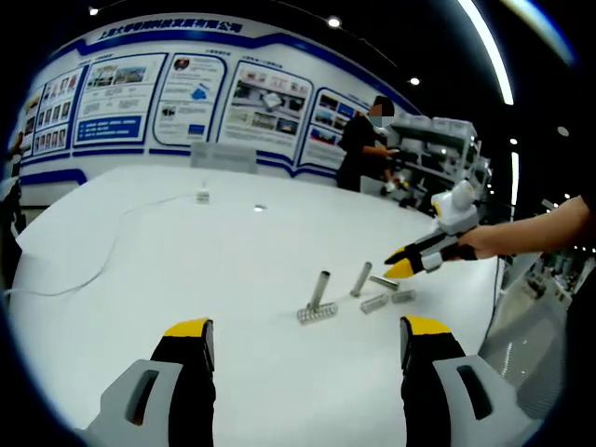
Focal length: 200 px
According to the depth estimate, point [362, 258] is 42 cm from the camera.
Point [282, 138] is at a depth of 213 cm.
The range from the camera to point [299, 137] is 221 cm.
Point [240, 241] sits 36 cm from the camera.
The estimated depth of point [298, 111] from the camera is 204 cm.
